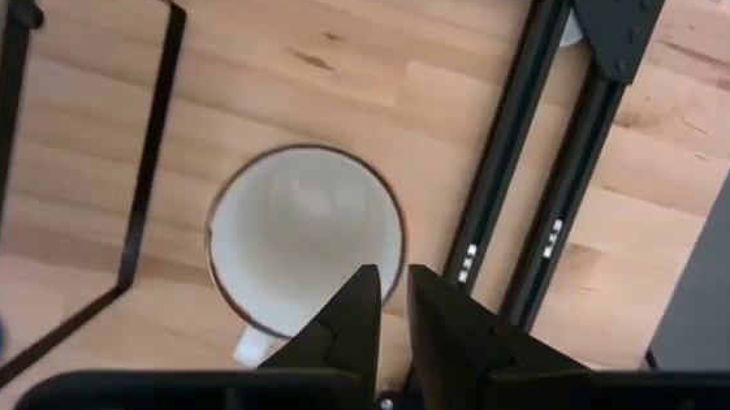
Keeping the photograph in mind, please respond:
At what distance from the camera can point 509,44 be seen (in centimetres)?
30.3

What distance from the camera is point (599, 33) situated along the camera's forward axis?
291mm

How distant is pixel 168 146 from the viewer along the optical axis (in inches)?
11.82

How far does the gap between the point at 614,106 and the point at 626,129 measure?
0.029 metres

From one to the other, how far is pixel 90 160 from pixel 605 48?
0.373 metres

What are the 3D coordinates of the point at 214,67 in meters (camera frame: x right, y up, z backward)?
(-0.106, 0.097, -0.292)

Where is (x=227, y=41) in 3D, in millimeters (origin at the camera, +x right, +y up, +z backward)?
(-96, 114, -290)

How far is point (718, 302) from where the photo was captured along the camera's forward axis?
1.023 metres

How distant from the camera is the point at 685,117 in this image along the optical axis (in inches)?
12.61

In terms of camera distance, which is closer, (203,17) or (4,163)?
(4,163)

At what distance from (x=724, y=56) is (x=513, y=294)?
23.6 cm

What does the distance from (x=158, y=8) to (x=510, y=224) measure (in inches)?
11.72

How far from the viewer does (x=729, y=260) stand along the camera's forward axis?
1008 millimetres

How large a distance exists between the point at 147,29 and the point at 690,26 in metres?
0.387

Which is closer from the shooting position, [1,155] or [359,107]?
[1,155]

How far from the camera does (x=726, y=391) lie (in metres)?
0.036

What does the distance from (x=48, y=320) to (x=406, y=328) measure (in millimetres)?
279

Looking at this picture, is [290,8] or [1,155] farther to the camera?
[290,8]

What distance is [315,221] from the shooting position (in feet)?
1.038

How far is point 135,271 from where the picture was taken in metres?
0.315

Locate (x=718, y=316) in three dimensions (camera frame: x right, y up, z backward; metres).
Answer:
(0.862, -0.273, -1.028)
